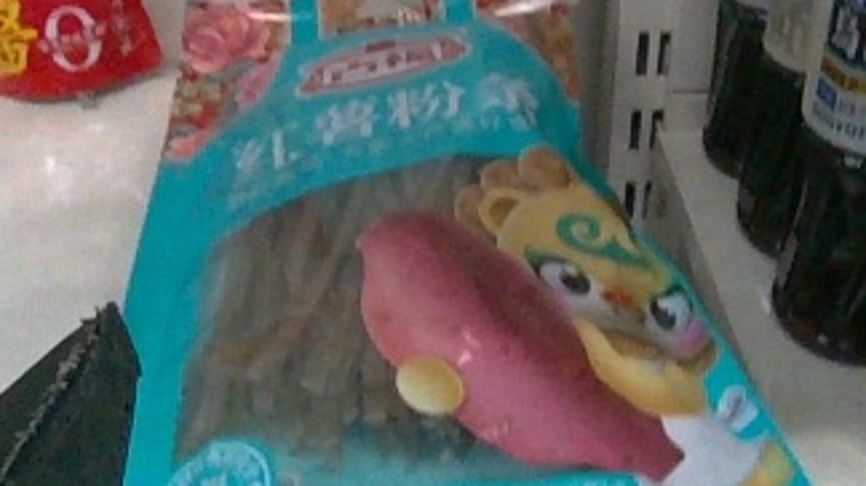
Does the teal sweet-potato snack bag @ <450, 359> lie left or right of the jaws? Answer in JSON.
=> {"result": "left"}
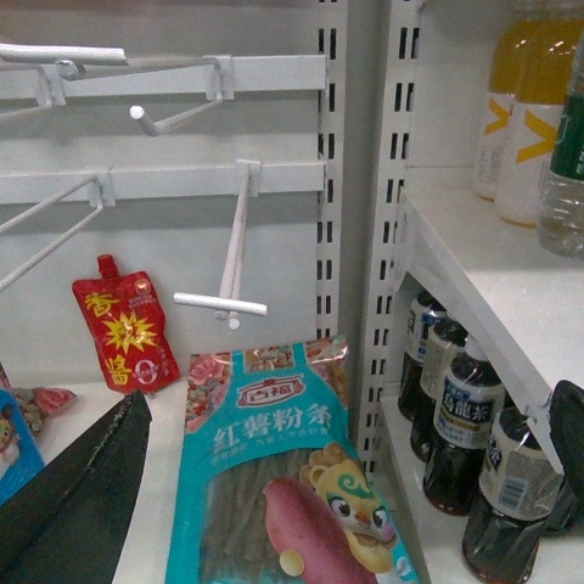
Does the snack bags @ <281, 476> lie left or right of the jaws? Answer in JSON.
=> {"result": "left"}
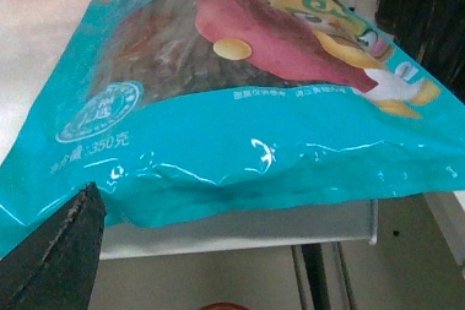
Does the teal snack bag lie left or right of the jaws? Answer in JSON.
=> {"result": "left"}
